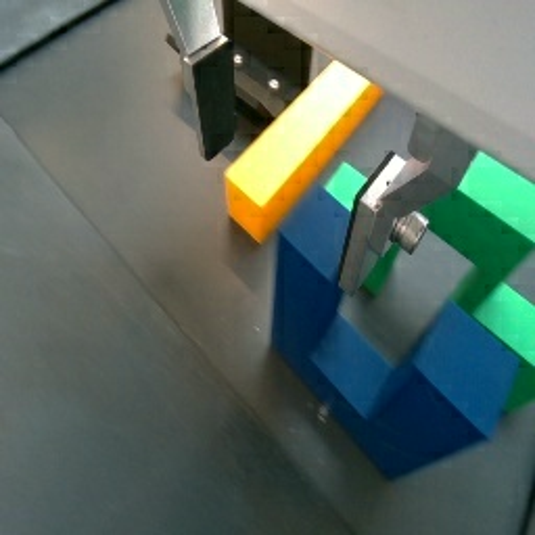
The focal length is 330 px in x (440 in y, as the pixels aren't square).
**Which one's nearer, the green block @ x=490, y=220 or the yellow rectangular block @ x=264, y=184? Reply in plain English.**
It's the green block.

